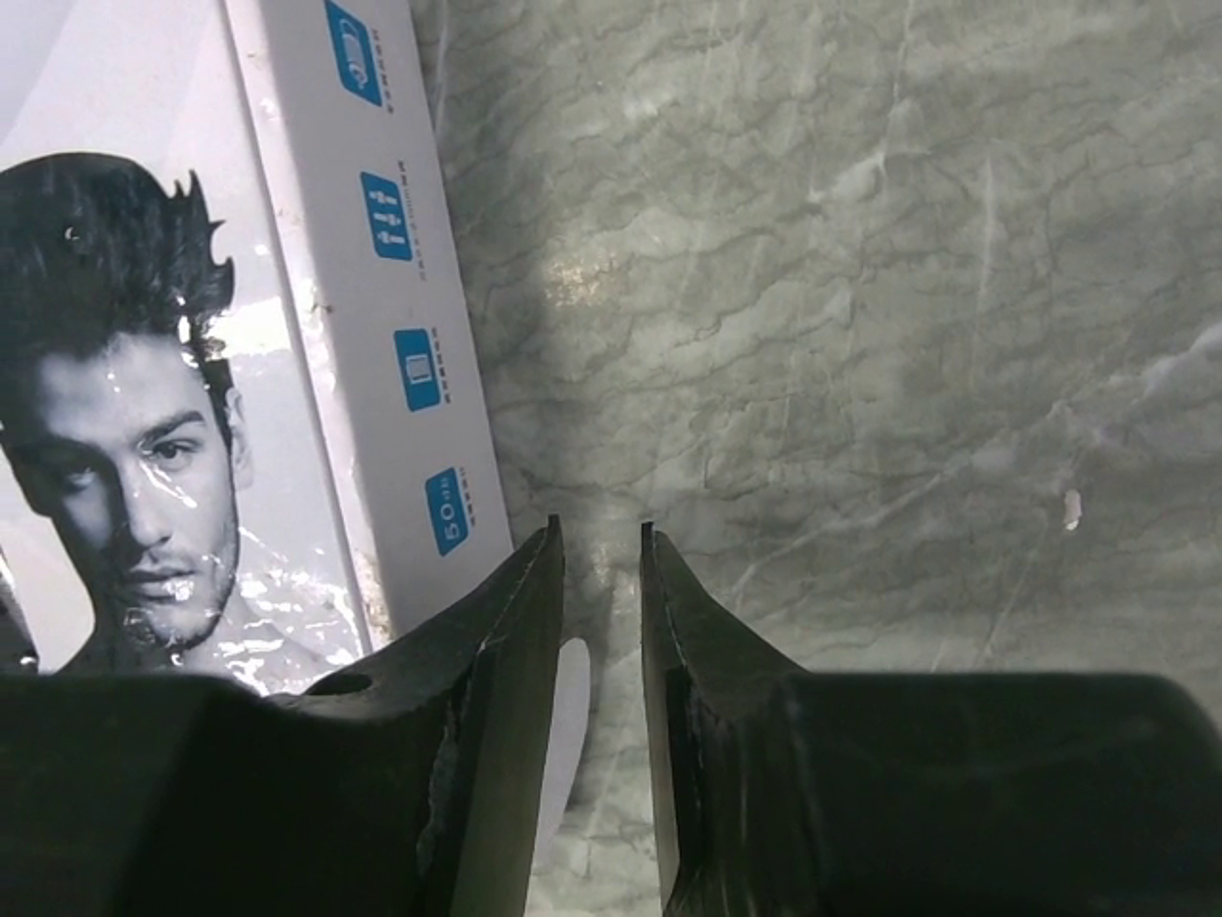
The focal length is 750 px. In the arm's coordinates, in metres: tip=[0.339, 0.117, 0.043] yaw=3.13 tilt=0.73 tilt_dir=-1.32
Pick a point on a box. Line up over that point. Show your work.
Box: at (249, 469)
Where the gripper would land: (635, 509)
Offset right in the picture: about -0.054 m
Offset up in the picture: about 0.019 m
Picture right, in the arm's axes = (cos(yaw), sin(yaw)) = (cos(3.13), sin(3.13)) = (-1.000, 0.012)
Picture up, in the arm's axes = (-sin(yaw), cos(yaw)) = (-0.012, -1.000)
Move = offset right * picture right + offset up * picture up = -0.054 * (-1.000, 0.012) + 0.019 * (-0.012, -1.000) = (0.054, -0.020) m
New position = tip + move = (0.339, 0.117) + (0.054, -0.020) = (0.393, 0.097) m
Length of the move = sqrt(0.054^2 + (-0.020)^2) = 0.058 m
Lined up already (within 0.02 m)? 0.058 >= 0.02, so no
